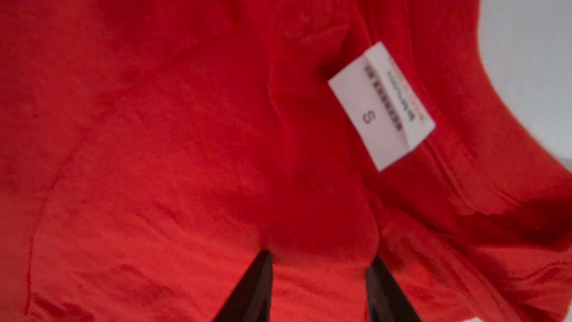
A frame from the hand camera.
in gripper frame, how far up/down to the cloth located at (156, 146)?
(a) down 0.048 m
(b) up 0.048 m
(b) up 0.048 m
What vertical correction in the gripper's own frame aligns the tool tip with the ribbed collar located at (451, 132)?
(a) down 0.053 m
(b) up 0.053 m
(b) up 0.053 m
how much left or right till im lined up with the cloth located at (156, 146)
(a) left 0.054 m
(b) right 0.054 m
(a) left 0.054 m
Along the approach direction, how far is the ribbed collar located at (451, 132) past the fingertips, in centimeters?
0.9 cm
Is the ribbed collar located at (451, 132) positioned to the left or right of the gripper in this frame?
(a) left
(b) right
(b) right
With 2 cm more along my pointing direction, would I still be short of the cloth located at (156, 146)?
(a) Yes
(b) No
(b) No
